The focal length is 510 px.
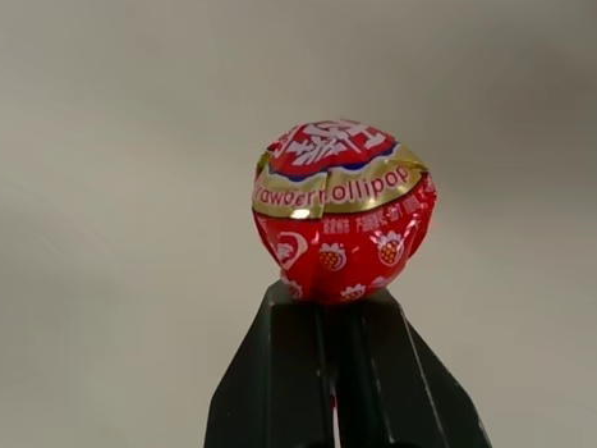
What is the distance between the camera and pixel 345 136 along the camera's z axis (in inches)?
3.12

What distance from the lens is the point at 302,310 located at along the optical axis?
7.6 centimetres

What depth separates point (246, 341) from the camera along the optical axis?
2.84 inches

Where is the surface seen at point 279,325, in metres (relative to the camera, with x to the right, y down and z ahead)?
(-0.003, 0.015, 0.072)

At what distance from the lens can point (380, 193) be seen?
7.4cm

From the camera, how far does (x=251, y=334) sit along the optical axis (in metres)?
0.07

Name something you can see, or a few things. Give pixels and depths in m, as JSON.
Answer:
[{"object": "red lollipop", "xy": [341, 211], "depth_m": 0.073}]

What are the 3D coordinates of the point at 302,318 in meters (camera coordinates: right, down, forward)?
(0.000, 0.014, 0.074)

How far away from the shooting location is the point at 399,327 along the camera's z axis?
0.07 m

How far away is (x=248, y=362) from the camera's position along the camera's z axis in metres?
0.07

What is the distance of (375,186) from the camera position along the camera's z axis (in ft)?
0.24
